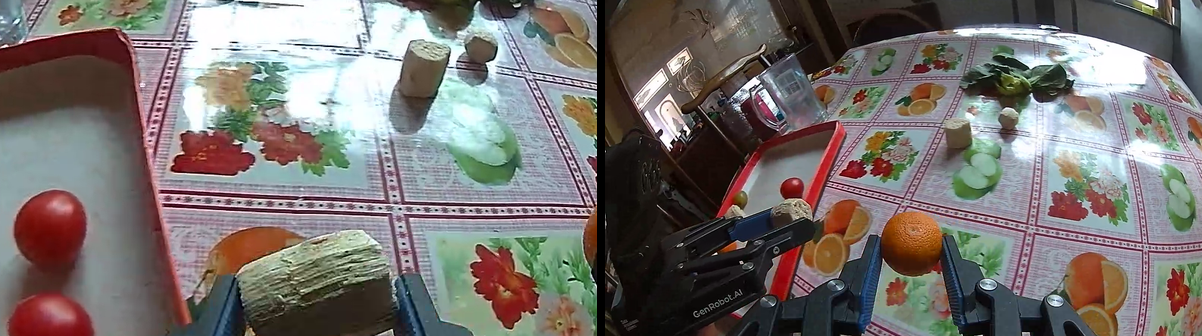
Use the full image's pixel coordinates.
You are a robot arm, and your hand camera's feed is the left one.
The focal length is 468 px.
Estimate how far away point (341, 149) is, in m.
0.246
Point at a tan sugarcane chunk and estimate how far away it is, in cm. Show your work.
Pixel: (316, 294)
Edge pixels: (245, 316), (391, 273)
Span in pixels = √((391 − 245)² + (316 − 273)²) = 152 px
True span ≈ 3.6 cm
Depth = focal length × true span ÷ span in pixels = 468 × 3.6 ÷ 152 = 11.1 cm
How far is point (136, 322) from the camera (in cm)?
16.7
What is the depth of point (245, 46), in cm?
29.5
